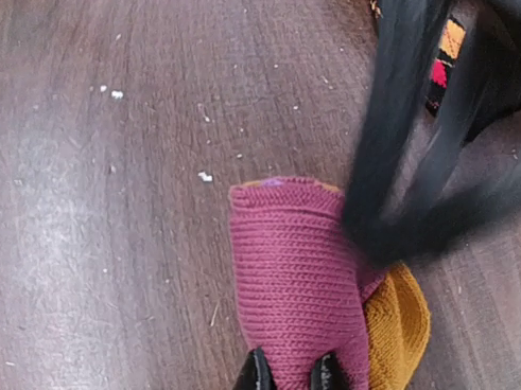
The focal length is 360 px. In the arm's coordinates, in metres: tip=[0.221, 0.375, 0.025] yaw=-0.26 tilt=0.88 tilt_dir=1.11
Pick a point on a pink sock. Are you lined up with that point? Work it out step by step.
Pink sock: at (304, 285)
Spot straight below the gripper: (292, 363)
Error right in the image ≈ -0.002 m
Error up in the image ≈ 0.020 m
Image right, in the arm's axes = (cos(yaw), sin(yaw)) = (cos(-0.26), sin(-0.26)) = (0.966, -0.257)
Image up, in the arm's axes = (-sin(yaw), cos(yaw)) = (0.257, 0.966)
Move = error right * image right + error up * image up = -0.002 * (0.966, -0.257) + 0.020 * (0.257, 0.966) = (0.003, 0.020) m
Goal = tip + move = (0.221, 0.375) + (0.003, 0.020) = (0.224, 0.395) m
Length of the move = sqrt(0.003^2 + 0.020^2) = 0.02022 m
Lined up (within 0.02 m)? 0.02022 >= 0.02, so no
